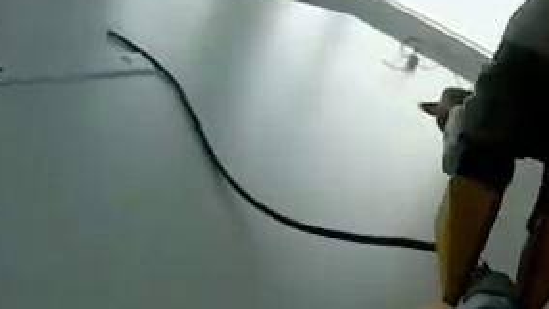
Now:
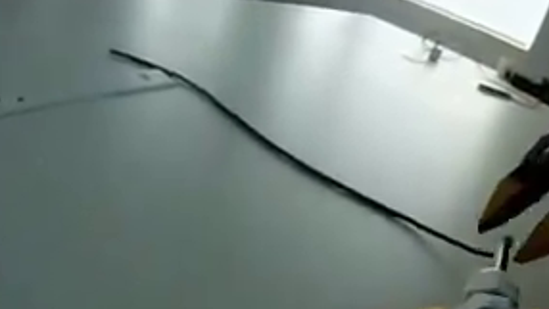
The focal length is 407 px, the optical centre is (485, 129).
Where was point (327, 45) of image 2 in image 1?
[306, 42]
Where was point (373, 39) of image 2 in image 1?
[353, 40]
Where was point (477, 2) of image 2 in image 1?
[458, 12]
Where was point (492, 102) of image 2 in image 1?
hidden
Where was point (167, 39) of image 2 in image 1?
[149, 20]
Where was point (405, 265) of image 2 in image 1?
[370, 277]
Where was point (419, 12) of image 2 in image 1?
[402, 17]
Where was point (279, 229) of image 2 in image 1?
[246, 231]
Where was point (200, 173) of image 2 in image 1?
[170, 166]
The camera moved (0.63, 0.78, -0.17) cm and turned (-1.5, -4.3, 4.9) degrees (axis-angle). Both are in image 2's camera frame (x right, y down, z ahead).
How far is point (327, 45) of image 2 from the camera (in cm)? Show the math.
In image 1: (306, 42)
Lens distortion: too large to triangulate
Depth by eye ≈ 99.2 cm
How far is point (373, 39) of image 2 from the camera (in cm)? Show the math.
In image 1: (353, 40)
Lens distortion: too large to triangulate
Depth by eye ≈ 135.6 cm
